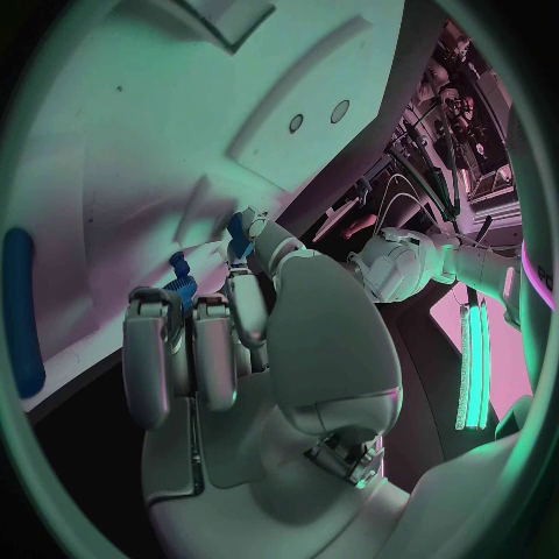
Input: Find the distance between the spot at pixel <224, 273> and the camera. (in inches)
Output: 10.6 inches
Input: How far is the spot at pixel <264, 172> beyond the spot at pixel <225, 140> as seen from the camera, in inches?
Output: 1.5 inches
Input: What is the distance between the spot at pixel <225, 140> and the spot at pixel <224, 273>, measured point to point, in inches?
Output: 8.3 inches
